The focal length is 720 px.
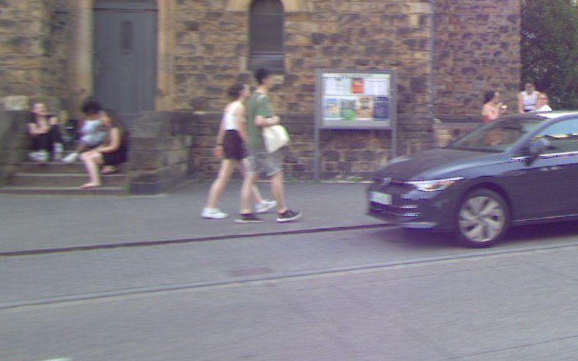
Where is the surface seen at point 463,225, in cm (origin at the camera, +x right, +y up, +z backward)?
(185, -48, -757)

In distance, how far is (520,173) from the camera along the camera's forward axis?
7.71 m

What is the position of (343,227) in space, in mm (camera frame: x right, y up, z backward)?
(666, -542, -8749)

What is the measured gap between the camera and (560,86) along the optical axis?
20469 millimetres

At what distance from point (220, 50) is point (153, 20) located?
4.42 feet

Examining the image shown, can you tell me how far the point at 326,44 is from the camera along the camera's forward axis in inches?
534

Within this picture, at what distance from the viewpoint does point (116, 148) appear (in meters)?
12.4

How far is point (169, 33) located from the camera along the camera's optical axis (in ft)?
45.4

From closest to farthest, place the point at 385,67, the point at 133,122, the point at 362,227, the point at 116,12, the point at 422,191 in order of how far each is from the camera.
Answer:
1. the point at 422,191
2. the point at 362,227
3. the point at 133,122
4. the point at 385,67
5. the point at 116,12

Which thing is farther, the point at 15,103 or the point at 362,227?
the point at 15,103

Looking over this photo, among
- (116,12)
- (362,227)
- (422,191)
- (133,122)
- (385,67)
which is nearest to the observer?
(422,191)

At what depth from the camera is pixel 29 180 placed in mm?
12254

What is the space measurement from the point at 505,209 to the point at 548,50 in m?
13.2

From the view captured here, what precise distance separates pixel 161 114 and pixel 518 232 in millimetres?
6442

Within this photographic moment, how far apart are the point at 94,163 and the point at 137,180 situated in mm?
1007

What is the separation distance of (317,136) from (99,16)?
15.1 ft

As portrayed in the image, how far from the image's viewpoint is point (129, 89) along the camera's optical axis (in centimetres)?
1434

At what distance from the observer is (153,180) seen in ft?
39.4

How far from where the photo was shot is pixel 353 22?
13.5 metres

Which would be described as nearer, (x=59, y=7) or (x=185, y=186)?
(x=185, y=186)

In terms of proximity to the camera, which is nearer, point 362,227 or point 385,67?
point 362,227

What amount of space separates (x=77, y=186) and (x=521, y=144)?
23.1 feet

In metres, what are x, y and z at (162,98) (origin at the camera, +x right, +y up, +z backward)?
(-2.24, 1.47, -14.03)
